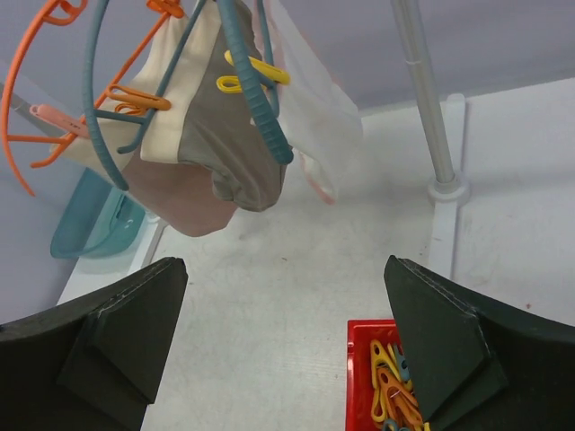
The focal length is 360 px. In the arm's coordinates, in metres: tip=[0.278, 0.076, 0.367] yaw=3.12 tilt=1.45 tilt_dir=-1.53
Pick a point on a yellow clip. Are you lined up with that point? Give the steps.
Yellow clip: at (276, 74)
Going straight down, the gripper lands at: (410, 377)
Offset right in the image ≈ -0.023 m
Offset up in the image ≈ 0.185 m
Image right, in the arm's axes = (cos(yaw), sin(yaw)) = (cos(3.12), sin(3.12)) = (-1.000, 0.022)
Image up, in the arm's axes = (-sin(yaw), cos(yaw)) = (-0.022, -1.000)
Move = offset right * image right + offset up * image up = -0.023 * (-1.000, 0.022) + 0.185 * (-0.022, -1.000) = (0.019, -0.186) m
New position = tip + move = (0.278, 0.076) + (0.019, -0.186) = (0.297, -0.110) m
Length of the move = sqrt(0.019^2 + (-0.186)^2) = 0.187 m
Lined up (within 0.02 m)? 0.187 >= 0.02, so no
